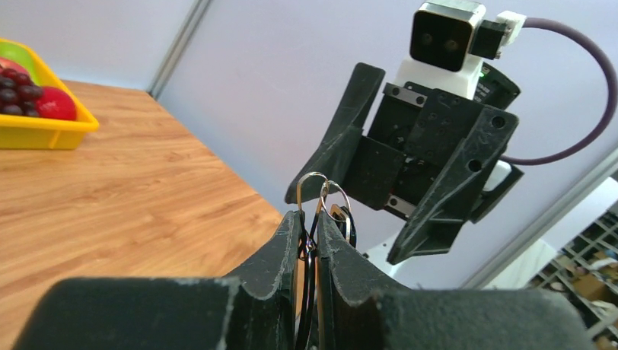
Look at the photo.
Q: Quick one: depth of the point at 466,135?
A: Approximately 225 mm.
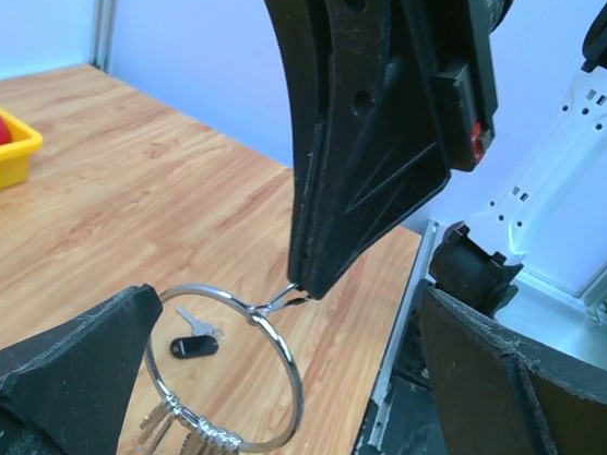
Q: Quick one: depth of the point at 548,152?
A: Approximately 460 mm.
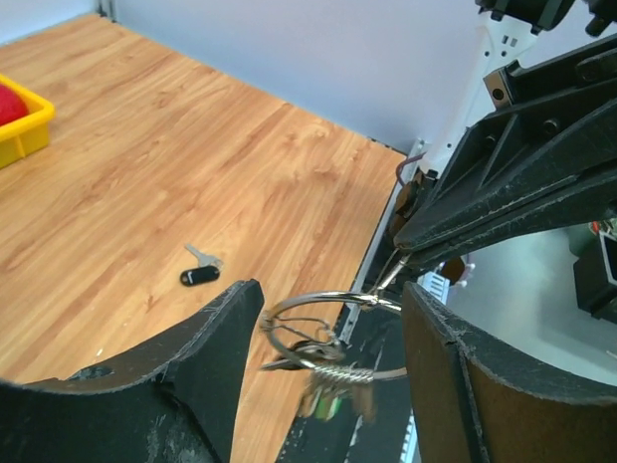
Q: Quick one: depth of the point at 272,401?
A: Approximately 458 mm.
